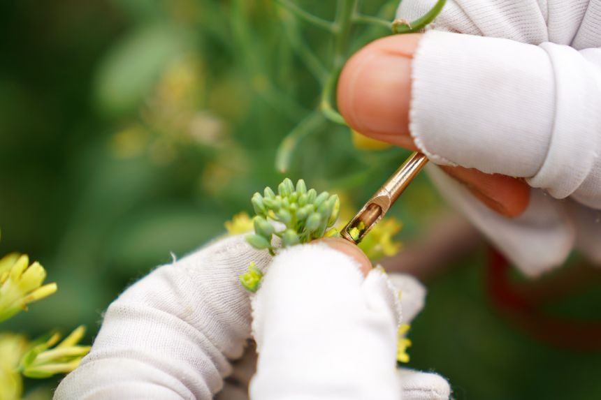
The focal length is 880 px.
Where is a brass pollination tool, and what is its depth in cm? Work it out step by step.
Pixel: (384, 199)
Opposite edges: (346, 239), (423, 154)
Apparent size = √((423 − 346)² + (239 − 154)²) = 115 px
Physical size ≈ 2.4 cm
Distance from the camera = focal length × physical size ÷ apparent size = 880 × 2.4 ÷ 115 = 18.4 cm
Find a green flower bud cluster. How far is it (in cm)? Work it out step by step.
Pixel: (292, 215)
Opposite edges: (254, 223), (339, 204)
Apparent size = √((339 − 254)² + (223 − 204)²) = 87 px
Physical size ≈ 1.8 cm
Distance from the camera = focal length × physical size ÷ apparent size = 880 × 1.8 ÷ 87 = 18.2 cm
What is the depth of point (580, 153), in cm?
18.1
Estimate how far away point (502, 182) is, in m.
0.203
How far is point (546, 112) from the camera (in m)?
0.179
